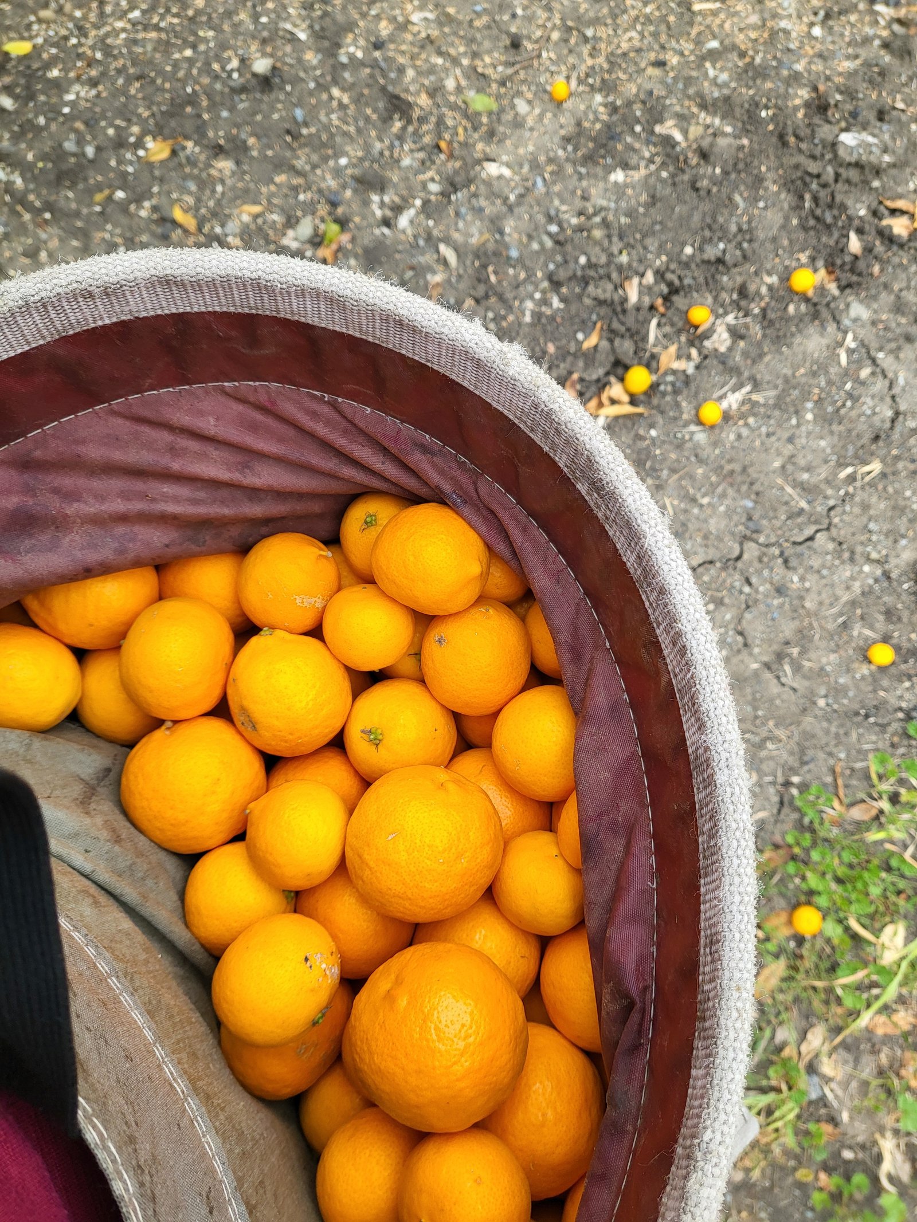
How wide does the single mandarin orange near [435, 1037] measure?

about 7.8 cm

Depth reading at the single mandarin orange near [435, 1037]?

about 45.6 cm

